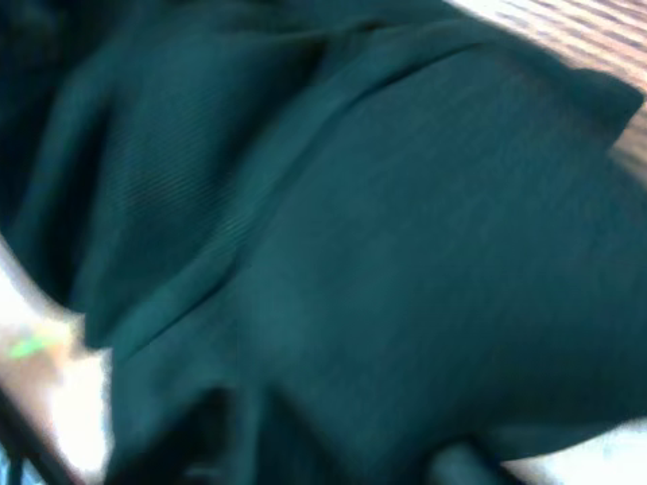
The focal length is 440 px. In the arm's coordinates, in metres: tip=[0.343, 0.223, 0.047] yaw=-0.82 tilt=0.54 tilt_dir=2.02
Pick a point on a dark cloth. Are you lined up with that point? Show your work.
Dark cloth: pixel (302, 182)
Going straight down, the gripper lands at: (342, 374)
Offset right in the picture ~ -0.029 m
Offset up in the picture ~ 0.041 m
Picture right, in the arm's axes = (cos(yaw), sin(yaw)) = (cos(-0.82), sin(-0.82)) = (0.682, -0.731)
Picture up, in the arm's axes = (-sin(yaw), cos(yaw)) = (0.731, 0.682)
Move = offset right * picture right + offset up * picture up = -0.029 * (0.682, -0.731) + 0.041 * (0.731, 0.682) = (0.010, 0.049) m
New position = tip + move = (0.343, 0.223) + (0.010, 0.049) = (0.353, 0.272) m
Distance to move = sqrt(0.010**2 + 0.049**2) = 0.050 m
Lined up (within 0.02 m)? 0.050 >= 0.02, so no
